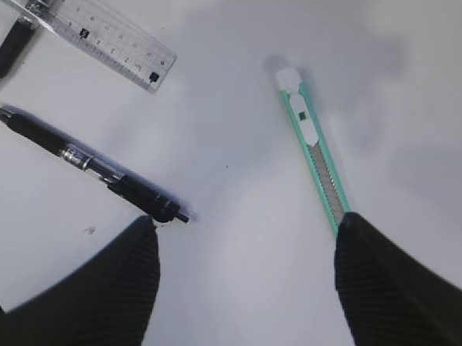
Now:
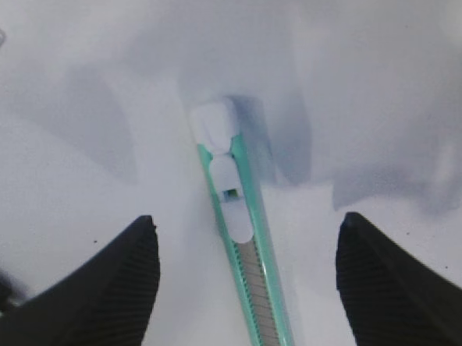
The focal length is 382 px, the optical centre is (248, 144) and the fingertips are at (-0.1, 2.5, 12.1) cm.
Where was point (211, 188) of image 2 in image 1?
[291, 112]
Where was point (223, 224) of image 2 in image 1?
[300, 134]
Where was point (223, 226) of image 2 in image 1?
[300, 135]
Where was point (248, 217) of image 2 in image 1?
[314, 129]
